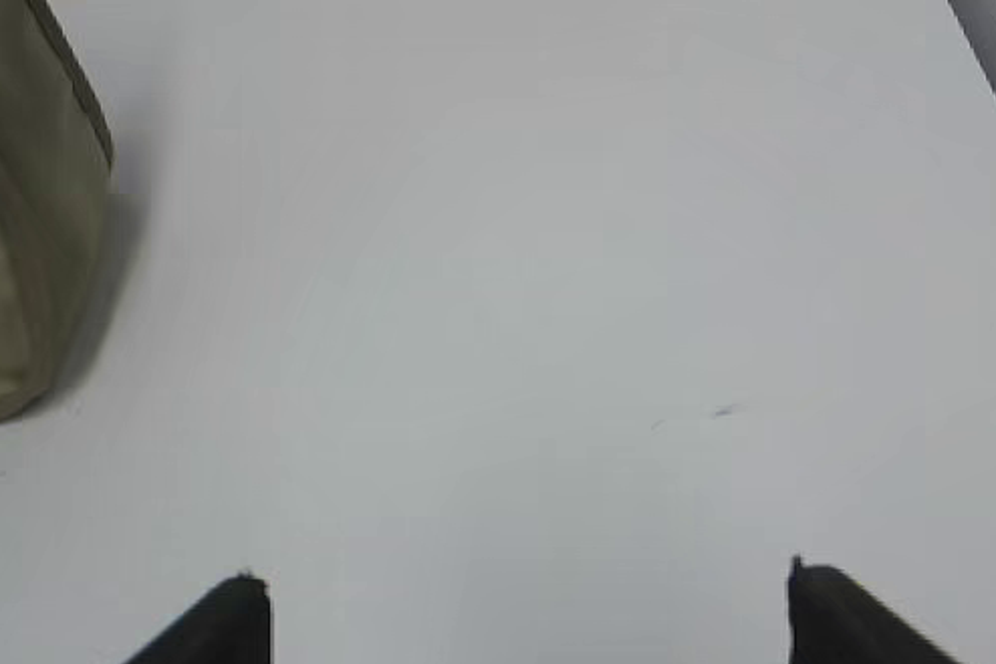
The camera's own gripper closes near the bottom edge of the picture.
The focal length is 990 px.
Input: from the fingertips, is the bag seen at (x=3, y=146) under 80 cm away
[A] No
[B] Yes
Output: B
